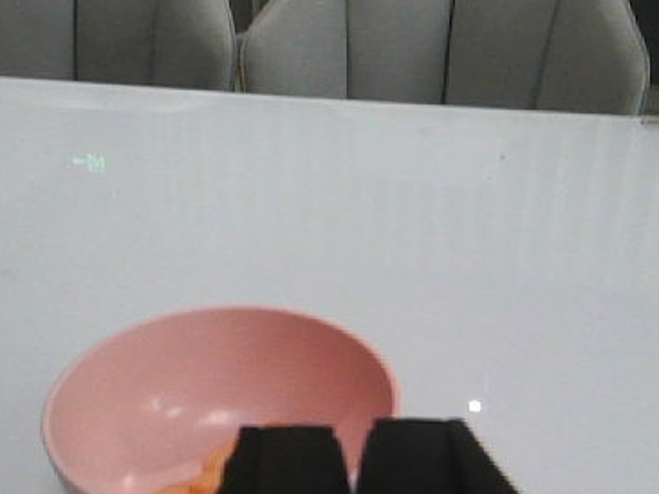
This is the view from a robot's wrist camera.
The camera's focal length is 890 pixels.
> Of the surface at (558, 318) and the surface at (322, 13), is the latter farther from the camera?
Yes.
> Which is at less depth: the surface at (472, 265) or the surface at (24, 58)? Reply in plain English.
It's the surface at (472, 265).
> Depth to the surface at (264, 54), please. Round it. Reply in plain English.
107cm.
